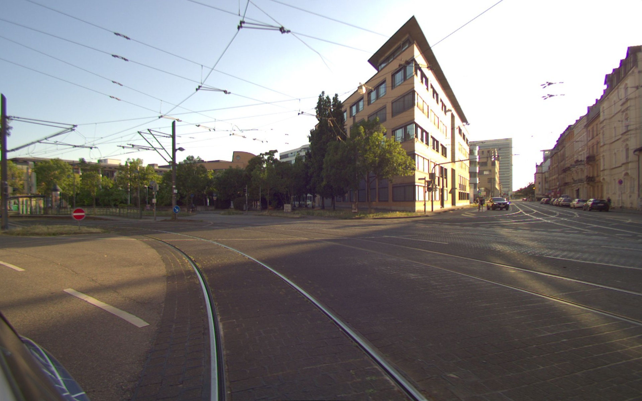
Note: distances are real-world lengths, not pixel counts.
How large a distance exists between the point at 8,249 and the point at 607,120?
2554 inches

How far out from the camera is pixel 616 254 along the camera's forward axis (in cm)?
837

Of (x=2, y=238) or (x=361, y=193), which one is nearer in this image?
(x=2, y=238)

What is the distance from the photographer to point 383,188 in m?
45.2

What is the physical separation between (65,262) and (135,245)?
2.95 m

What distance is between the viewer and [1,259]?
9.20m

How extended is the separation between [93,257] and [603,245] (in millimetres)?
14468

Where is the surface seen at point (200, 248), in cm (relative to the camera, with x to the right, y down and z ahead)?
(-357, 147, 1033)

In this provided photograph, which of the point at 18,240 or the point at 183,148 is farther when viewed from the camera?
the point at 183,148

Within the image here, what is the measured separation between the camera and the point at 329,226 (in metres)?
18.6

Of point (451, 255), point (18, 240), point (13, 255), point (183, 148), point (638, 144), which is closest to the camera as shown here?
point (451, 255)

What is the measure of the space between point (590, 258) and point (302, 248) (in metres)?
7.09

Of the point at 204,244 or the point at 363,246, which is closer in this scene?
the point at 363,246

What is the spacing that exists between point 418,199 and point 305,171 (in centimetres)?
1575

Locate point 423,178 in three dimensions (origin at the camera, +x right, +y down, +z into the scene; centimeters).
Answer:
(1132, -213, 3509)

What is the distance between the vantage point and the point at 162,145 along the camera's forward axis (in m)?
27.1

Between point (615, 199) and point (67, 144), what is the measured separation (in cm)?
6334

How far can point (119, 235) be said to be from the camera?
48.6ft

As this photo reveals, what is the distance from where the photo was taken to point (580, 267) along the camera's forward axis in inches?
267

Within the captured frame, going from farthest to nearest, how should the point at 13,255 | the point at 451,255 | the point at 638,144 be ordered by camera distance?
the point at 638,144 → the point at 13,255 → the point at 451,255

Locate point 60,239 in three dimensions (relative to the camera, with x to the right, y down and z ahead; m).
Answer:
(-10.80, 1.64, 14.10)

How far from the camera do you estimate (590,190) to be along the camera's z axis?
60665 millimetres

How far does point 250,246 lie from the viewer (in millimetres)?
10399
